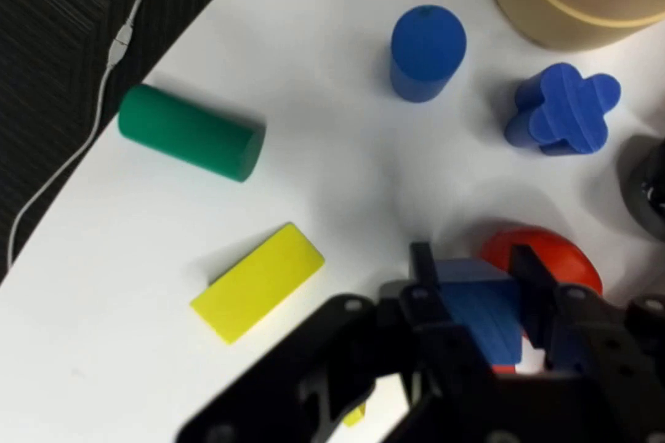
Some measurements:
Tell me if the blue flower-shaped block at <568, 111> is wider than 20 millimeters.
yes
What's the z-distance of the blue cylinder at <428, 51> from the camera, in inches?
6.8
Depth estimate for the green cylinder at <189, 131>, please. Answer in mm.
218
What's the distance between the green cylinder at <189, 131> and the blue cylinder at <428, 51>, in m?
0.122
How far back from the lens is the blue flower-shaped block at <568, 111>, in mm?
199
